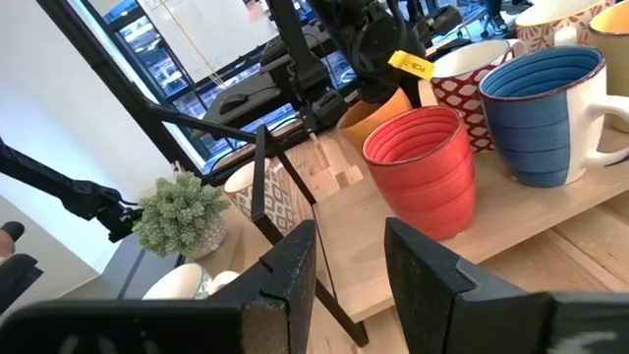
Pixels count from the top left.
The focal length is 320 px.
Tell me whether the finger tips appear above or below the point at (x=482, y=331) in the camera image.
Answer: above
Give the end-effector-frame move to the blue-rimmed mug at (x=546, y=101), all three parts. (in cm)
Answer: 15.5 right, then 2.6 up, then 14.0 forward
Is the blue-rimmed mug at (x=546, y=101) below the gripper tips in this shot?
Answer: no
